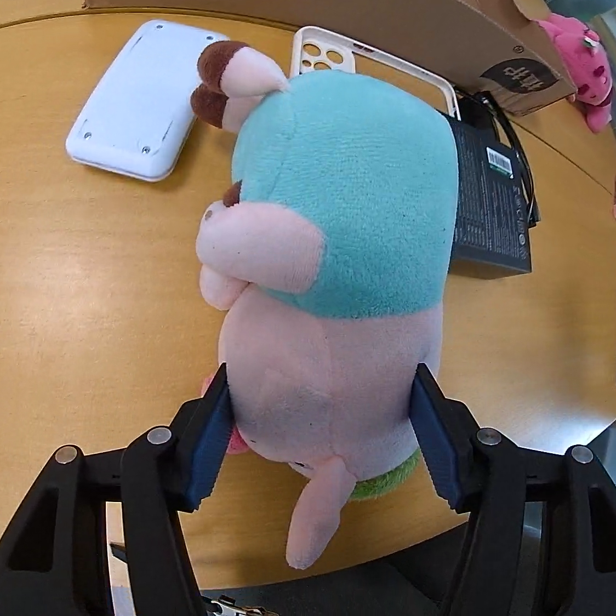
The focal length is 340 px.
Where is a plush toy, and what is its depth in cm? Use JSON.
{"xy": [327, 244], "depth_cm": 9.6}
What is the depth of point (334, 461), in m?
0.099
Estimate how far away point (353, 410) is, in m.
0.098
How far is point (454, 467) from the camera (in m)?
0.066
